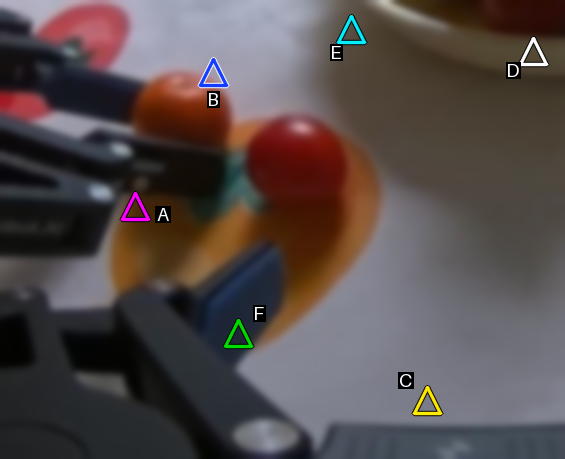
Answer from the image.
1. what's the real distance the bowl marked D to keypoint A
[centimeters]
15.2
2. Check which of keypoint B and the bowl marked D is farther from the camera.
keypoint B
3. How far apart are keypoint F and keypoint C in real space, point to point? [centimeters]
7.7
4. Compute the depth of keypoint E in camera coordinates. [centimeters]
25.7
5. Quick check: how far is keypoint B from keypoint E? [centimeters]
6.2
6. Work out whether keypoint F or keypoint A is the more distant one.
keypoint A
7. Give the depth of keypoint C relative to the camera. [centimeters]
17.0
